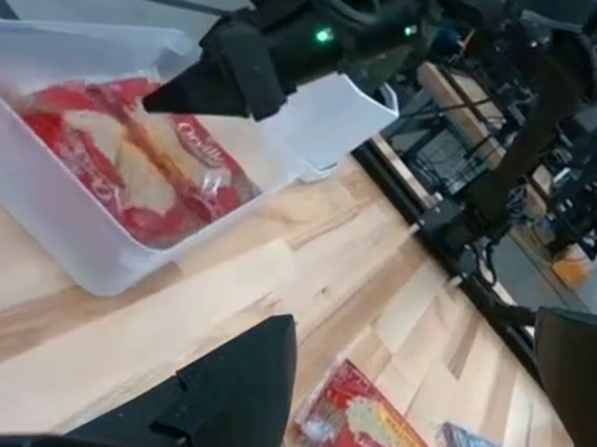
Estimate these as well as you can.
Which one is deeper in the image, the surface at (11, 114) or the surface at (444, 221)? The surface at (444, 221)
Which one is deeper in the image, the surface at (152, 306) or the surface at (303, 112)? The surface at (303, 112)
Which one is deeper in the image, the surface at (586, 391) or the surface at (456, 413)? The surface at (456, 413)
How distant is the surface at (485, 304) from the surface at (586, 391)? 72.7 cm
How far away does the surface at (485, 304) sit from the point where this was shot? 75.5 cm
